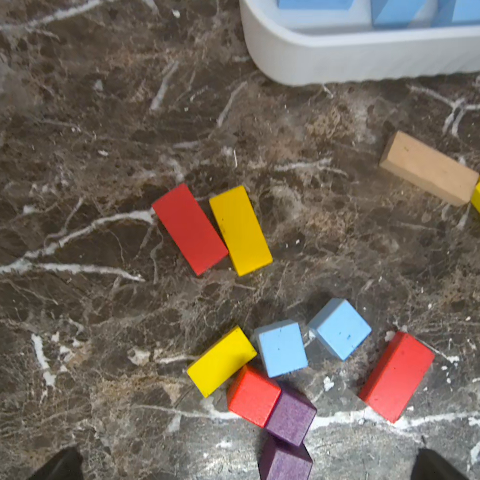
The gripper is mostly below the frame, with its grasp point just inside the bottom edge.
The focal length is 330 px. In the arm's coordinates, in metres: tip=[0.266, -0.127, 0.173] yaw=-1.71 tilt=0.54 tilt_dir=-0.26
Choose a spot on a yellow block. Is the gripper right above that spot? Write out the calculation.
Yellow block: at (231, 207)
Where the gripper would land: (231, 367)
Error right in the picture ~ -0.001 m
Error up in the picture ~ 0.112 m
Picture right, in the arm's axes = (cos(yaw), sin(yaw)) = (cos(-1.71), sin(-1.71)) = (-0.139, -0.990)
Picture up, in the arm's axes = (-sin(yaw), cos(yaw)) = (0.990, -0.139)
Move = error right * picture right + error up * picture up = -0.001 * (-0.139, -0.990) + 0.112 * (0.990, -0.139) = (0.111, -0.015) m
Target = tip + move = (0.266, -0.127) + (0.111, -0.015) = (0.377, -0.142) m
Distance to move = sqrt(0.111**2 + (-0.015)**2) = 0.112 m
Lined up (within 0.02 m)? 0.112 >= 0.02, so no
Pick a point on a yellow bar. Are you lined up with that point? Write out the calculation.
Yellow bar: at (231, 352)
Where the gripper would land: (231, 367)
Error right in the picture ~ 0.000 m
Error up in the picture ~ 0.010 m
Picture right, in the arm's axes = (cos(yaw), sin(yaw)) = (cos(-1.71), sin(-1.71)) = (-0.139, -0.990)
Picture up, in the arm's axes = (-sin(yaw), cos(yaw)) = (0.990, -0.139)
Move = error right * picture right + error up * picture up = 0.000 * (-0.139, -0.990) + 0.010 * (0.990, -0.139) = (0.010, -0.001) m
Target = tip + move = (0.266, -0.127) + (0.010, -0.001) = (0.276, -0.128) m
Distance to move = sqrt(0.010**2 + (-0.001)**2) = 0.010 m
Lined up (within 0.02 m)? 0.010 < 0.02, so yes
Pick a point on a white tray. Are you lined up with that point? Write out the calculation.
White tray: at (306, 45)
Where the gripper would land: (231, 367)
Error right in the picture ~ 0.045 m
Error up in the picture ~ 0.194 m
Picture right, in the arm's axes = (cos(yaw), sin(yaw)) = (cos(-1.71), sin(-1.71)) = (-0.139, -0.990)
Picture up, in the arm's axes = (-sin(yaw), cos(yaw)) = (0.990, -0.139)
Move = error right * picture right + error up * picture up = 0.045 * (-0.139, -0.990) + 0.194 * (0.990, -0.139) = (0.186, -0.072) m
Target = tip + move = (0.266, -0.127) + (0.186, -0.072) = (0.452, -0.199) m
Distance to move = sqrt(0.186**2 + (-0.072)**2) = 0.199 m
Lined up (within 0.02 m)? 0.199 >= 0.02, so no
